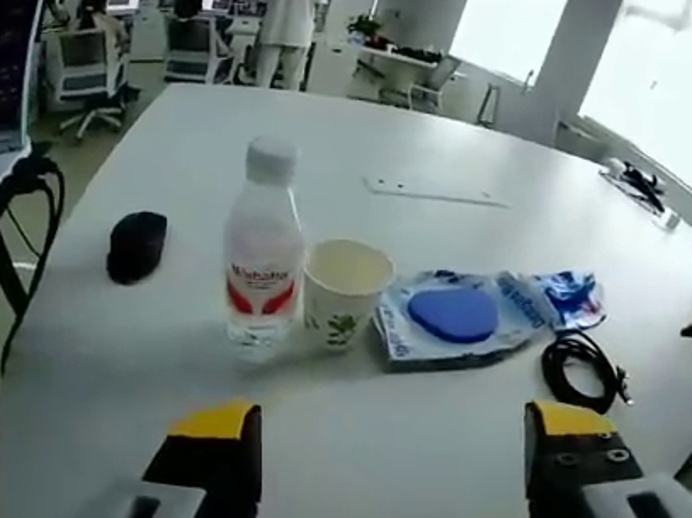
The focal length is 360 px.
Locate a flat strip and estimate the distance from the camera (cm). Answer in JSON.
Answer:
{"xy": [436, 194], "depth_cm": 61.6}

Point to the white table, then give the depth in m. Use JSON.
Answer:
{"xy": [402, 491], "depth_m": 0.219}

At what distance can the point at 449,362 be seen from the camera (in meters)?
0.325

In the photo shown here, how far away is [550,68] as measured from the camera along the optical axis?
264.1 cm

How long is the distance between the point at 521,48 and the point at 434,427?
403.4 centimetres

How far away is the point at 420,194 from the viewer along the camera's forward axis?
23.73 inches

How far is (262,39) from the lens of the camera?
237.4 cm

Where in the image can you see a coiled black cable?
(582, 369)

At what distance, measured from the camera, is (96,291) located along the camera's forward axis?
0.293m

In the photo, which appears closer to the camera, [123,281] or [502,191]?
[123,281]

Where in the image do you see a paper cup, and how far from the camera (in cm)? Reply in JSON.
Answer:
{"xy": [347, 296], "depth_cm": 25.6}

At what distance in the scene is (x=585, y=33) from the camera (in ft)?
7.112

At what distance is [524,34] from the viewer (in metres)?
2.926

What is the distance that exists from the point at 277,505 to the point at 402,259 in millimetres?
322

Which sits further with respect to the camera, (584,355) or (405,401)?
(584,355)

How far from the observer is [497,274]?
433 millimetres

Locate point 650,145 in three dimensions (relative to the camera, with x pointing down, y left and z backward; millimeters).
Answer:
(-852, -2225, -1839)

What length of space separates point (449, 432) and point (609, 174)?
1.752m

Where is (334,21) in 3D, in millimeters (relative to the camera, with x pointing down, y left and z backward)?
(-3981, 328, -5079)

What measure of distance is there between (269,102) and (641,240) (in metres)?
1.104

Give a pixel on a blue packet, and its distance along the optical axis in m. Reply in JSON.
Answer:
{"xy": [561, 298], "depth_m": 0.410}

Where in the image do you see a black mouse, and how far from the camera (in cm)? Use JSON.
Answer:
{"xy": [136, 245], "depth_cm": 31.2}

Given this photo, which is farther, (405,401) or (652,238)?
(652,238)
